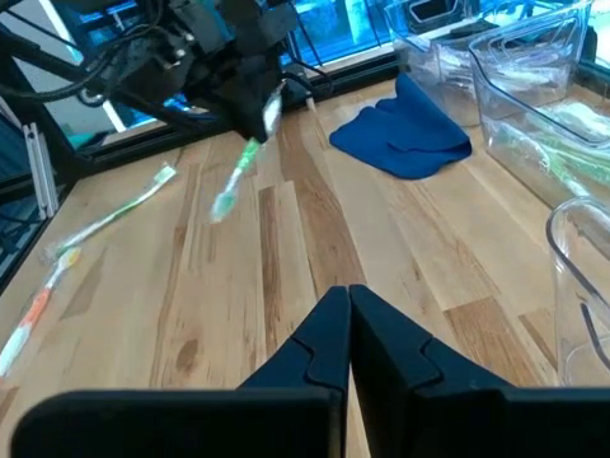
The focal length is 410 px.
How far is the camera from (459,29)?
0.688 meters

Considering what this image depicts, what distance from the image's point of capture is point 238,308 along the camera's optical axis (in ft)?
1.161

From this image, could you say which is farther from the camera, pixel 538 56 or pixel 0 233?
pixel 0 233

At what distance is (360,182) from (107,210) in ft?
1.163

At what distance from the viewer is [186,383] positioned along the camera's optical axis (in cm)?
30.7

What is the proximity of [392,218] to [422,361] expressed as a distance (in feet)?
1.092

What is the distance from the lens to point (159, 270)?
1.406ft

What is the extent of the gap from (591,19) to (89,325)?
24.66 inches

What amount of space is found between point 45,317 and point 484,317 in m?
0.412

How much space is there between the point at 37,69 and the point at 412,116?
0.564 metres

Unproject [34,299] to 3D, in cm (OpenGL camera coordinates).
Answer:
(-29.2, -7.6, -45.0)

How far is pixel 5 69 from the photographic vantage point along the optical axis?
58.5cm

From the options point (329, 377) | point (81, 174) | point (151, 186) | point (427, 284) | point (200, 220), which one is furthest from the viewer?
point (81, 174)

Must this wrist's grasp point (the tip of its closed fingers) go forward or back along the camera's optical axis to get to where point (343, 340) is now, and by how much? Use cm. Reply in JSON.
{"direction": "back", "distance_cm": 3.6}

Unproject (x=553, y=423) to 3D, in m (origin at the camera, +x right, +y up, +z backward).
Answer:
(0.021, -0.017, -0.035)

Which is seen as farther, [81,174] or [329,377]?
[81,174]

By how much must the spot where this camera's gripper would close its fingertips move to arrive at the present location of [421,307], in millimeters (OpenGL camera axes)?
(72, -39, -191)

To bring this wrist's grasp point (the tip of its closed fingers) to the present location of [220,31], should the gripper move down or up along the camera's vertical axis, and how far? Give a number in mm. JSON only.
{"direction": "up", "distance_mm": 189}

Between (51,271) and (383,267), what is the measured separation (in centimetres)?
38.9

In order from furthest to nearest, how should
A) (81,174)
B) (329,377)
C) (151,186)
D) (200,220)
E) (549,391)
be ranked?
1. (81,174)
2. (151,186)
3. (200,220)
4. (329,377)
5. (549,391)

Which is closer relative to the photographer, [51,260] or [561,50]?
[561,50]

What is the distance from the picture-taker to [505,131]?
406 mm

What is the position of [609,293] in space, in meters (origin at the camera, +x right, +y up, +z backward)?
(0.201, -0.042, -0.265)

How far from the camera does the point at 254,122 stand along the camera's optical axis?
40.3 centimetres

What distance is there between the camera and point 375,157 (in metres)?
0.480

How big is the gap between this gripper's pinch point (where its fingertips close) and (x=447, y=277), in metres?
0.227

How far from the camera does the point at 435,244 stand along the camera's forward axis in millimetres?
346
